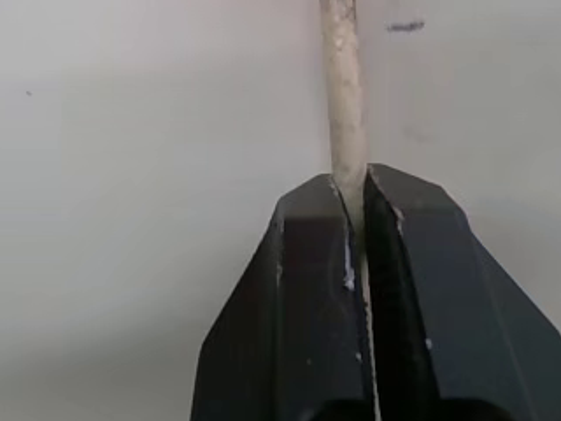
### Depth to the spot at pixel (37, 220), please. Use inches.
It's about 4.0 in away.

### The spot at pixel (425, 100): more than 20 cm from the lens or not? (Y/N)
N

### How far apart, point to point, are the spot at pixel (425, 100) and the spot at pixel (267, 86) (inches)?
That's roughly 1.0 in.

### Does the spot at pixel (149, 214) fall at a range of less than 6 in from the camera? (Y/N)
Y

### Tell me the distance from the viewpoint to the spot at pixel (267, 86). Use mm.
Its depth is about 105 mm.

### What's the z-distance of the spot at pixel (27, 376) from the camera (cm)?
The depth is 9.8 cm.

